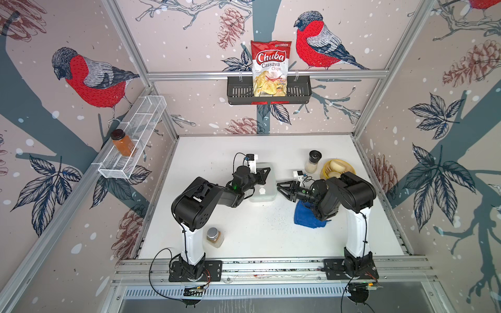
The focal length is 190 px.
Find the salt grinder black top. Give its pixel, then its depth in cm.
(315, 156), 97.7 cm
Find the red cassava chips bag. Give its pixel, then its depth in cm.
(270, 59), 86.4 cm
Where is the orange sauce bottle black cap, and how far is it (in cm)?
(122, 143), 67.3 cm
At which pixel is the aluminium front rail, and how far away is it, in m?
(156, 270), 0.761 m
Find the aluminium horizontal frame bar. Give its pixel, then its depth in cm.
(151, 75), 94.2 cm
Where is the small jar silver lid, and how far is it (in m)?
(213, 233), 0.740 m
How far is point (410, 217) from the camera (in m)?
0.85
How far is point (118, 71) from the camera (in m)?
0.79
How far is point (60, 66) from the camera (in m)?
0.56
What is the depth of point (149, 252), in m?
0.80
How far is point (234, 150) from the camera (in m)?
1.20
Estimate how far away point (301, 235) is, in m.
0.84
